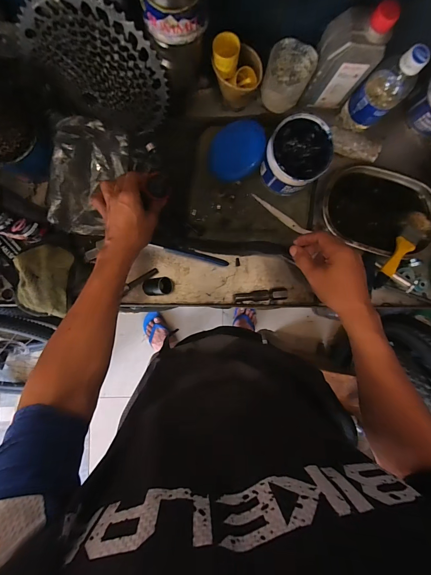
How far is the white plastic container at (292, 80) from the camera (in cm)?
49.8
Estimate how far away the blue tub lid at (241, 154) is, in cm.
52.5
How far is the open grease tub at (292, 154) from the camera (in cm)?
49.4
